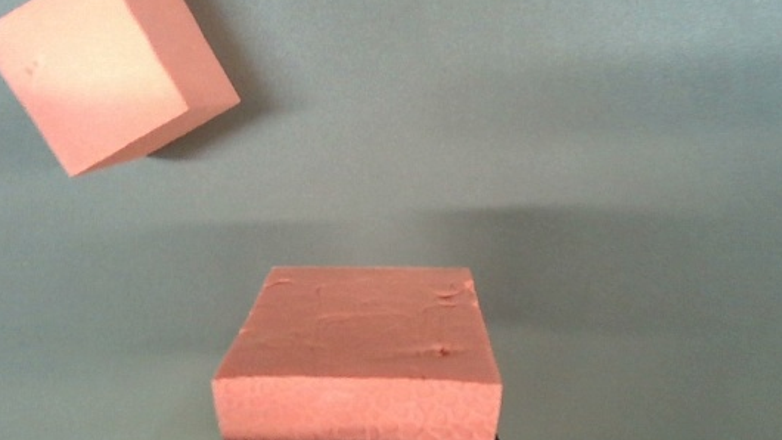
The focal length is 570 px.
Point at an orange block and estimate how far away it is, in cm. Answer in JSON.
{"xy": [105, 58], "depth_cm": 21.4}
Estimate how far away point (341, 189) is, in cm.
28.5
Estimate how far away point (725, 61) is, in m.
0.26
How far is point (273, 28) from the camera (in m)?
0.26
